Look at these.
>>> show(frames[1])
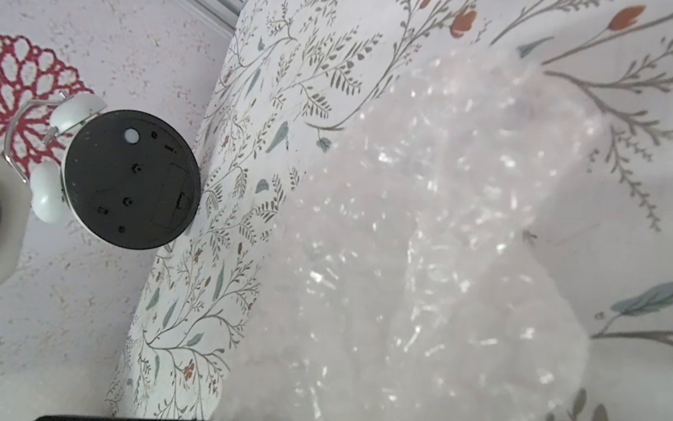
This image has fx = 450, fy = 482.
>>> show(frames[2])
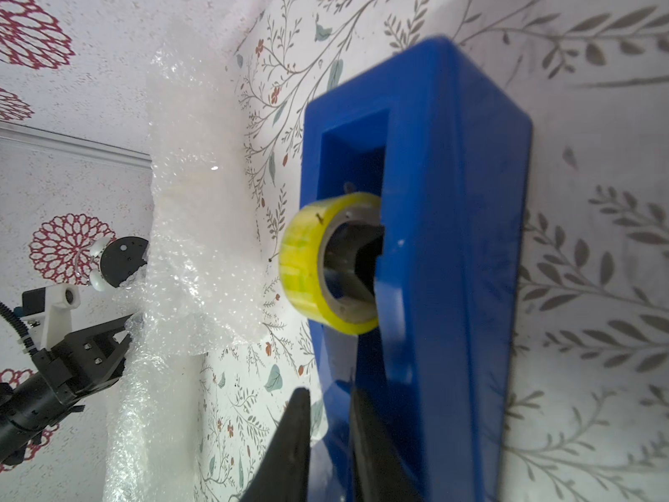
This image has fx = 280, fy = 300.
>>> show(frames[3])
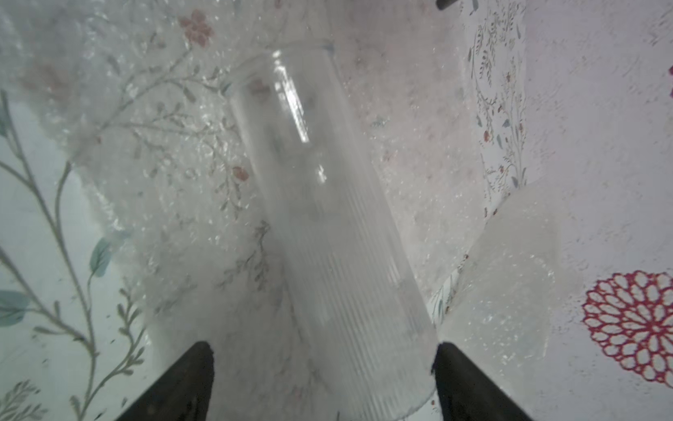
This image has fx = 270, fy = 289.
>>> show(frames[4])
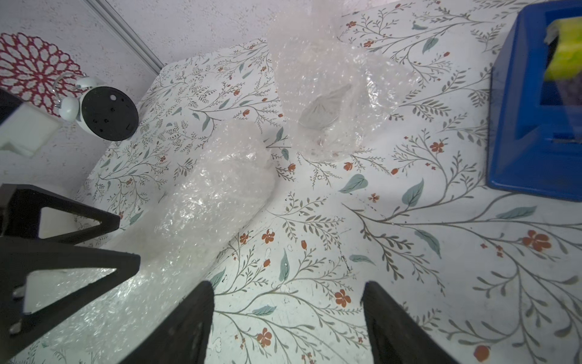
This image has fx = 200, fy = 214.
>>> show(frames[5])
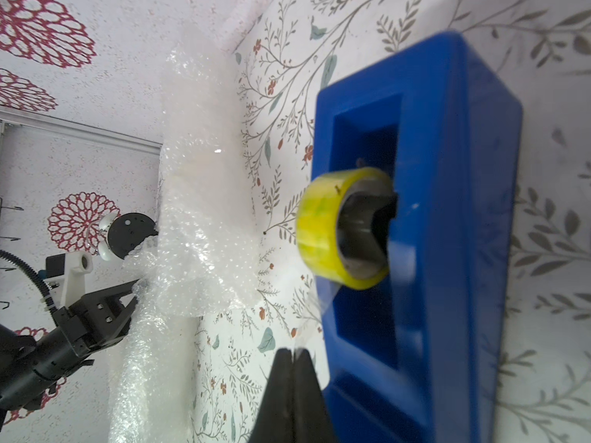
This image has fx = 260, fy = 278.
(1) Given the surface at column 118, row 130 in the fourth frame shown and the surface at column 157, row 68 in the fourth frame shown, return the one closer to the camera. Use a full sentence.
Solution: Of the surface at column 118, row 130 in the fourth frame shown and the surface at column 157, row 68 in the fourth frame shown, nearest the camera position is the surface at column 118, row 130 in the fourth frame shown.
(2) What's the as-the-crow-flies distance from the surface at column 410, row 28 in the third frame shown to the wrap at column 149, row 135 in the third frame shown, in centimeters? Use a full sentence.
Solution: The real-world distance between the surface at column 410, row 28 in the third frame shown and the wrap at column 149, row 135 in the third frame shown is approximately 27.4 centimeters.
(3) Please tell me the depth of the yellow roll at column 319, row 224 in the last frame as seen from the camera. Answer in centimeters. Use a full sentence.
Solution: Looking through the camera, the yellow roll at column 319, row 224 in the last frame is about 8.8 centimeters away.
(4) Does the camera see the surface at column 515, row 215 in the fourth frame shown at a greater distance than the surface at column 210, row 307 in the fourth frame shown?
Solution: Yep
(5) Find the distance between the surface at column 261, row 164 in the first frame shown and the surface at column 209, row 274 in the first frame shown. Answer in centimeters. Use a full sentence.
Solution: The segment joining the surface at column 261, row 164 in the first frame shown and the surface at column 209, row 274 in the first frame shown has a length of 9.8 centimeters.
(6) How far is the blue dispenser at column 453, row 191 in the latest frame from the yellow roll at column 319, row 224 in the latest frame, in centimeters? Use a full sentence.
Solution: distance from the blue dispenser at column 453, row 191 in the latest frame to the yellow roll at column 319, row 224 in the latest frame is roughly 4.2 centimeters
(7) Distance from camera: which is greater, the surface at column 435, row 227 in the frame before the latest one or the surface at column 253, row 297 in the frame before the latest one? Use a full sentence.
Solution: Of the surface at column 435, row 227 in the frame before the latest one and the surface at column 253, row 297 in the frame before the latest one, the more remote from the camera is the surface at column 253, row 297 in the frame before the latest one.
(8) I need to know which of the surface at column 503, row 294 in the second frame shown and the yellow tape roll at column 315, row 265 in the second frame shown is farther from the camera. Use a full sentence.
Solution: Of the surface at column 503, row 294 in the second frame shown and the yellow tape roll at column 315, row 265 in the second frame shown, the more remote from the camera is the surface at column 503, row 294 in the second frame shown.
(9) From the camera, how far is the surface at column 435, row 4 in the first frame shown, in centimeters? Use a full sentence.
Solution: The depth at the surface at column 435, row 4 in the first frame shown is 26.5 centimeters.
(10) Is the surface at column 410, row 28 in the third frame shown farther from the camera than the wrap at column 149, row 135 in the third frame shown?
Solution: Yep
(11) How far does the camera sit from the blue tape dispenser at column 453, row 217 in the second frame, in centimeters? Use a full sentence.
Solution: The depth of the blue tape dispenser at column 453, row 217 in the second frame is 7.5 centimeters.
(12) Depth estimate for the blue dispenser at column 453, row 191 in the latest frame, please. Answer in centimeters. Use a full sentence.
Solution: The depth of the blue dispenser at column 453, row 191 in the latest frame is 7.9 centimeters.
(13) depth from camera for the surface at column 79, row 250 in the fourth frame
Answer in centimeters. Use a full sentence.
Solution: From the lens, the surface at column 79, row 250 in the fourth frame is about 13.8 centimeters away.
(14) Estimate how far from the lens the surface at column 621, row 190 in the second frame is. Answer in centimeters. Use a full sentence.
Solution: The surface at column 621, row 190 in the second frame is at a depth of 8.9 centimeters.
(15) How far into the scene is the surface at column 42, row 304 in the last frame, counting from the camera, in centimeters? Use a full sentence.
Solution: The distance from the camera to the surface at column 42, row 304 in the last frame is 67.4 centimeters.
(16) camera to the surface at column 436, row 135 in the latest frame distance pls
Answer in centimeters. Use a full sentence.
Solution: In camera coordinates, the surface at column 436, row 135 in the latest frame has a depth of 7.4 centimeters.
